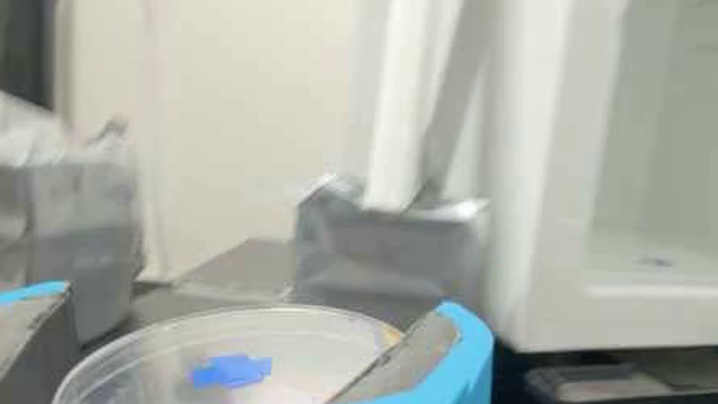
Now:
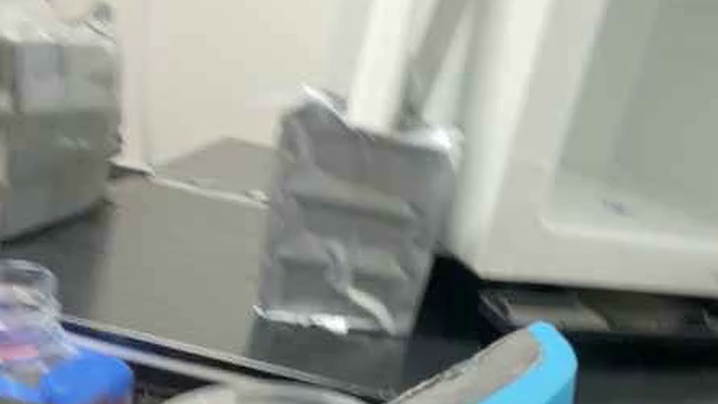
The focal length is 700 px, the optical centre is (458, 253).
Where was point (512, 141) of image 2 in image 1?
[540, 205]
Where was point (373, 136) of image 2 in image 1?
[394, 217]
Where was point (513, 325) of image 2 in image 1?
[561, 401]
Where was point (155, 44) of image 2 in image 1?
[177, 156]
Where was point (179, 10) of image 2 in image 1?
[198, 121]
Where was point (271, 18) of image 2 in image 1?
[287, 117]
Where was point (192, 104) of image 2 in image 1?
[217, 209]
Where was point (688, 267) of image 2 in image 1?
out of view
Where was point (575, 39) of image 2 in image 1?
[592, 93]
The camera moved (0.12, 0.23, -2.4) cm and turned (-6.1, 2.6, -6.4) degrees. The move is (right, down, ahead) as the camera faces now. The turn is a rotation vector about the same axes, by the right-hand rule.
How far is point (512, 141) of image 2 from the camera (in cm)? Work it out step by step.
Same point in image 1: (540, 205)
Lens distortion: small
With the camera's turn undone = (540, 205) rotated by (6.1, -2.6, 6.4) degrees = (518, 138)
Parallax in x = 518 − 512 = 6 px, too small to triangulate
Estimated depth ≈ 37.9 cm
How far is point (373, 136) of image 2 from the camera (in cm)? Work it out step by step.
Same point in image 1: (394, 217)
Lens distortion: small
With the camera's turn undone = (394, 217) rotated by (6.1, -2.6, 6.4) degrees = (370, 132)
Parallax in y = 132 − 136 = -4 px, too small to triangulate
Estimated depth ≈ 36.3 cm
